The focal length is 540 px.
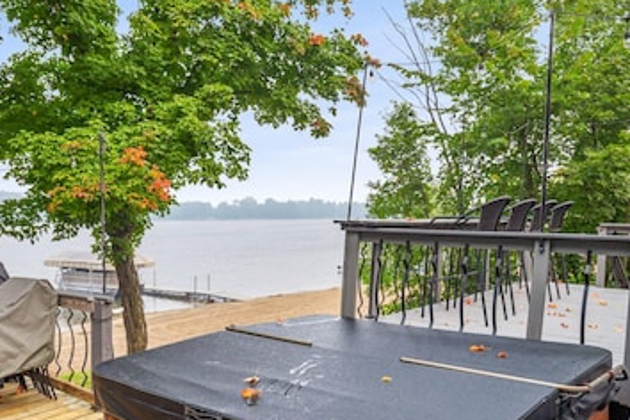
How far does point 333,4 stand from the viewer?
8.40 metres

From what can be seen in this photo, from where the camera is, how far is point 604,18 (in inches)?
363

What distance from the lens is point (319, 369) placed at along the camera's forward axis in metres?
2.57

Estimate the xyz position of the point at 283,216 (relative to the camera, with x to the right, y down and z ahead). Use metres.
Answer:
(-3.89, 0.64, 65.49)

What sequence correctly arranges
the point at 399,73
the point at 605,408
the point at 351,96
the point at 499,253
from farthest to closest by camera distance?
1. the point at 399,73
2. the point at 351,96
3. the point at 499,253
4. the point at 605,408

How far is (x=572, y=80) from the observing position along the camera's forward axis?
812 centimetres

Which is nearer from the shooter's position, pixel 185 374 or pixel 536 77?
pixel 185 374

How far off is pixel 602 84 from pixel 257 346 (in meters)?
7.61

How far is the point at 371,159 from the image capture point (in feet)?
37.8

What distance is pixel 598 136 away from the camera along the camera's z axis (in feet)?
28.8

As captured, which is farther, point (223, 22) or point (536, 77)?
point (536, 77)

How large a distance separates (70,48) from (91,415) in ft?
15.4

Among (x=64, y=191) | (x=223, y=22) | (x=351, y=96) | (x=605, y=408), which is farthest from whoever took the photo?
(x=351, y=96)

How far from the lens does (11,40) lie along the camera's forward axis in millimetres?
7077

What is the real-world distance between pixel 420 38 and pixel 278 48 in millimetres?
4510

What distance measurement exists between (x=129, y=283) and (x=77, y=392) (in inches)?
142

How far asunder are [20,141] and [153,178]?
1.58 metres

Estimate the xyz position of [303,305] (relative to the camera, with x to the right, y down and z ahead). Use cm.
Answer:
(-31, 231, 1349)

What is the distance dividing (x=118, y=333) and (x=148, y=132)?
7.48m

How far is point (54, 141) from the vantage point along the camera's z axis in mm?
5866

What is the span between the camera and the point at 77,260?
28.2 m

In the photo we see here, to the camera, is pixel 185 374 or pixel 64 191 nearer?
pixel 185 374

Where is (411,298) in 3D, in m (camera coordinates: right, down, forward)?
(1.68, 1.52, 9.69)
